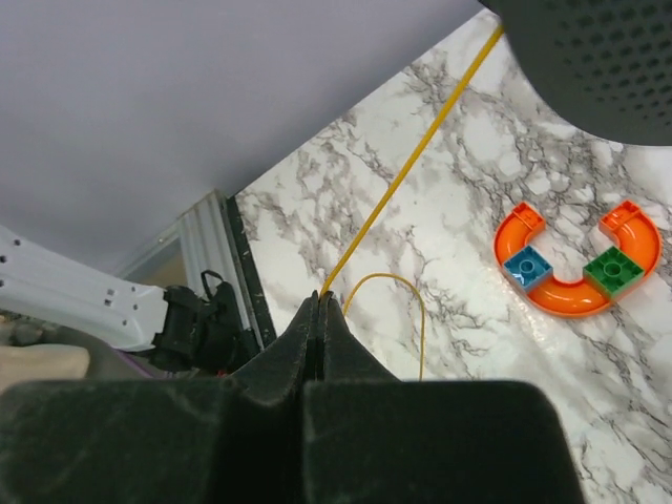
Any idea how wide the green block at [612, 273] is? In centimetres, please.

3.8 cm

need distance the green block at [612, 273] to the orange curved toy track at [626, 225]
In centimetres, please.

5.7 cm

